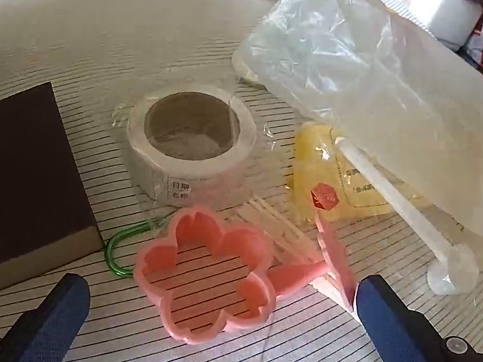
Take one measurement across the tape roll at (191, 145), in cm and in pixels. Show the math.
Actual span ≈ 5.7 cm
Edges: (129, 143), (253, 148)
Apparent span = √((253 − 129)² + (148 − 143)²) = 124 px
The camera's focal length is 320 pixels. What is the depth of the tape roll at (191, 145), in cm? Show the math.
Distance from the camera = focal length × actual span / apparent span = 320 × 5.7 / 124 = 14.7 cm
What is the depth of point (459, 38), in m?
0.319
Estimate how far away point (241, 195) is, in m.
0.161
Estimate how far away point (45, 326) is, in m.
0.072
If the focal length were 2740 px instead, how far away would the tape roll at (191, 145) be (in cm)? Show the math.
Distance from the camera = focal length × actual span / apparent span = 2740 × 5.7 / 124 = 126.0 cm
